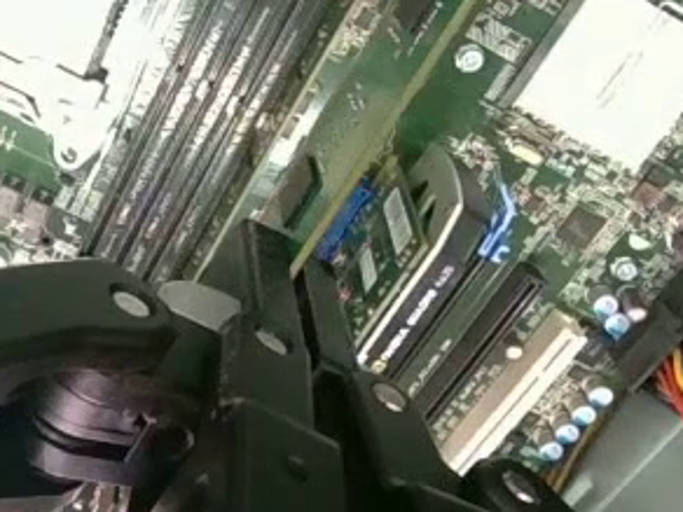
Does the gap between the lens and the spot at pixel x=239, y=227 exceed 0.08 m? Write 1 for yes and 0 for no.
1
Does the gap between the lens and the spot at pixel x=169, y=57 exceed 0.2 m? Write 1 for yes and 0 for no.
1
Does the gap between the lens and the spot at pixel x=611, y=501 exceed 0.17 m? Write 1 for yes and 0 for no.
1
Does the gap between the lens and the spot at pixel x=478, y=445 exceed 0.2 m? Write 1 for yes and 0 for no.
1
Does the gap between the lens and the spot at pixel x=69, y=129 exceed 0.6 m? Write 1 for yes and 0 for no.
0
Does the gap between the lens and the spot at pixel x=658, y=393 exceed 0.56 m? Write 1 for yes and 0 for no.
0
